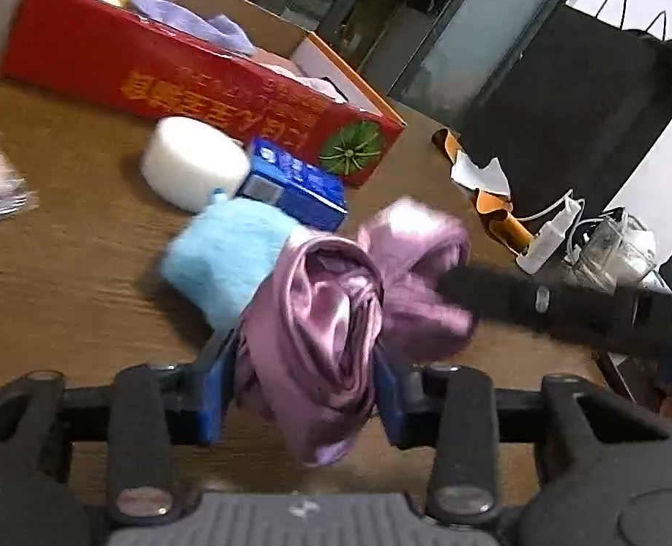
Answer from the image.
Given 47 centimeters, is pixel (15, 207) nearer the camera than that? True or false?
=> true
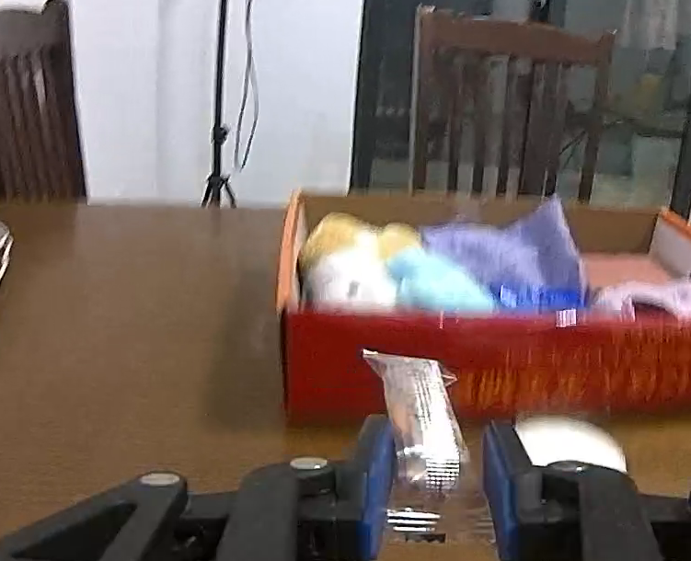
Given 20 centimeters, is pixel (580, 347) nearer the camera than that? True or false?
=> false
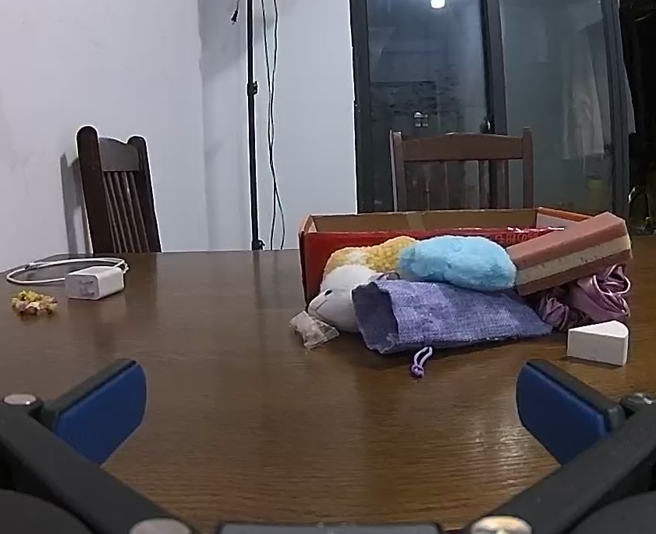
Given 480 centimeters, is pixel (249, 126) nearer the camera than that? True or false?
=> true
